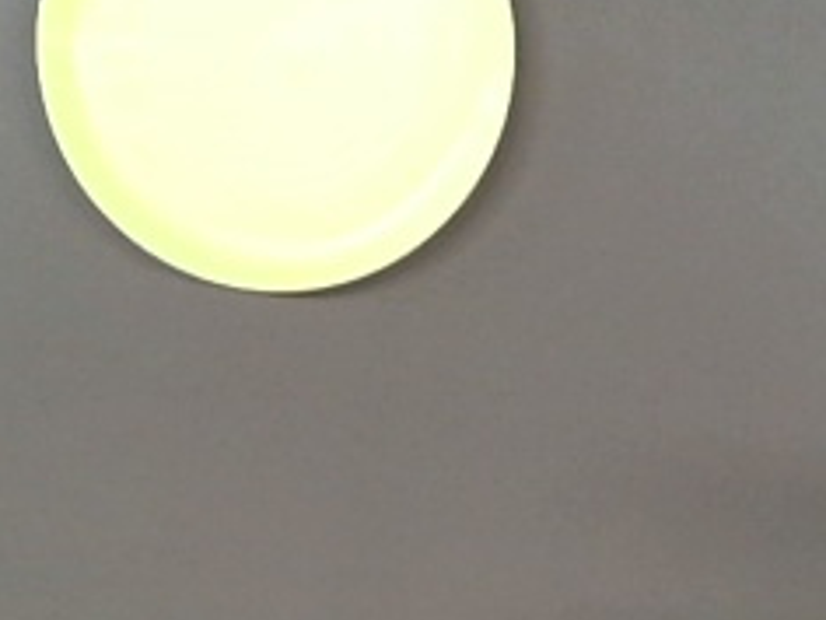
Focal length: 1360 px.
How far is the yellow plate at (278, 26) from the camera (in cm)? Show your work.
Physical size ≈ 18.6 cm
Opposite edges: (36, 45), (512, 45)
Apparent size = 512 - 36 = 476 px
Distance from the camera = focal length * physical size / apparent size = 1360 * 18.6 / 476 = 53.1 cm
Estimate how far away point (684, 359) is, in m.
0.56
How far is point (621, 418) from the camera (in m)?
0.56
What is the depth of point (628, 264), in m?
0.55
